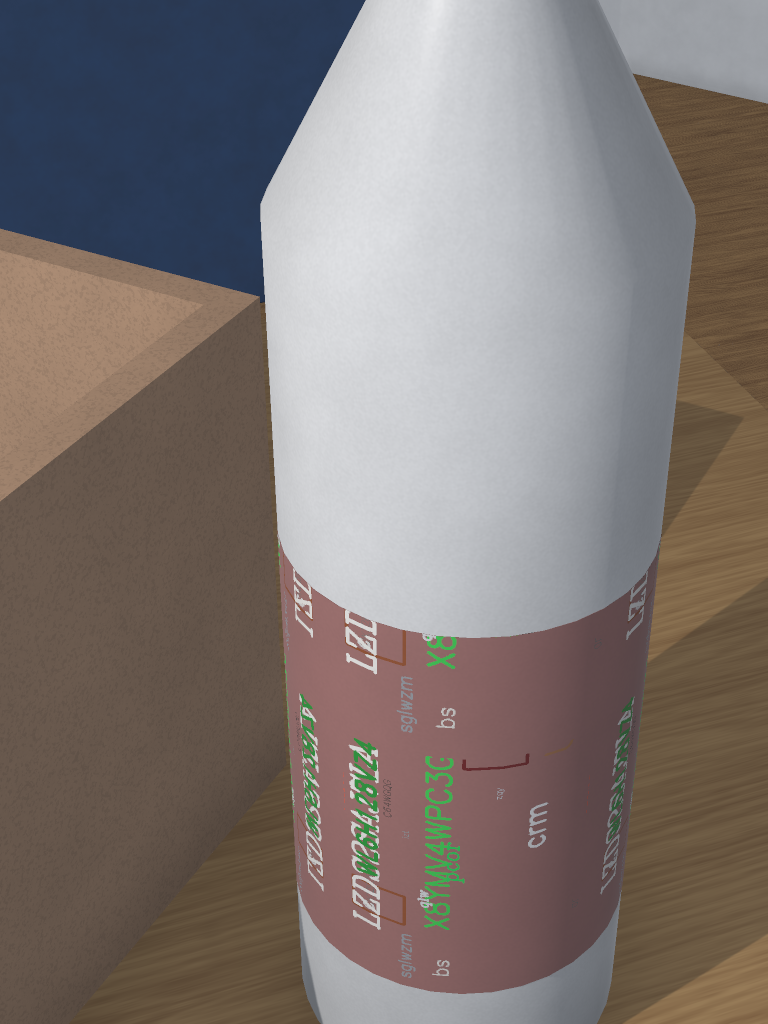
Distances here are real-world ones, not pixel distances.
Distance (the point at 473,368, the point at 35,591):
13.1 cm
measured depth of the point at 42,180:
243.6 cm
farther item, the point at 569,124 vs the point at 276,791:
The point at 276,791
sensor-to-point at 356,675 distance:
36.2 cm
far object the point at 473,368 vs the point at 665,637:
The point at 665,637
